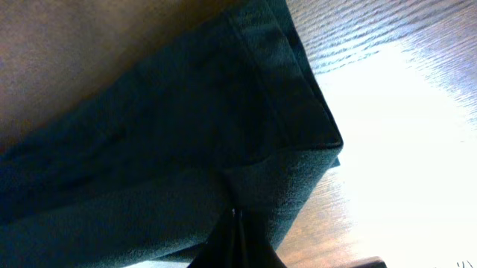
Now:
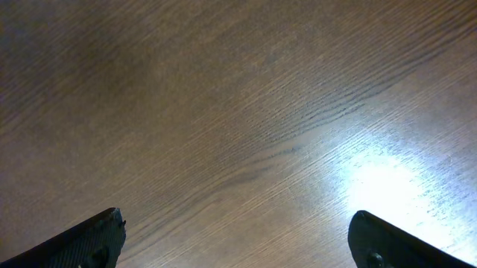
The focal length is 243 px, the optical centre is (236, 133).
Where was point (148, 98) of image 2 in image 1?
[70, 23]
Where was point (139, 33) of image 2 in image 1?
out of view
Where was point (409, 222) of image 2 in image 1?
[387, 182]
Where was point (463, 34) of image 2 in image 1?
out of view
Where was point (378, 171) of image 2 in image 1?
[370, 134]
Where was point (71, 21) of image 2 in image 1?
out of view
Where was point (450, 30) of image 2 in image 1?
out of view
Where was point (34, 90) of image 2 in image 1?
out of view
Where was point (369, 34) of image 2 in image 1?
out of view
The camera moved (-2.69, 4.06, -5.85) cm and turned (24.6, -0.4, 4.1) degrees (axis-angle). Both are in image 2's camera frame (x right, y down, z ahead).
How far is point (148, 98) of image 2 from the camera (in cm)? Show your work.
Match in image 1: (70, 23)
Lens distortion: small
Corrected for the turn = (70, 23) rotated by (-24.6, 0.4, -4.1) degrees = (82, 145)
Parallax in x = 82 - 148 = -66 px
Pixels from centre = 82 - 236 = -154 px
Depth = (focal length · move right - pixels from centre · move ahead) / parallax = (243 · (-2.69) - (-154) · (-5.85)) / (-66) = (-653.67 - 900.9) / (-66) = -1554.57 / (-66) = 23.6 cm
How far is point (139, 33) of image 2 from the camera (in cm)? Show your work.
Match in image 1: out of view, so can't triangulate
Estimated depth ≈ 22.0 cm
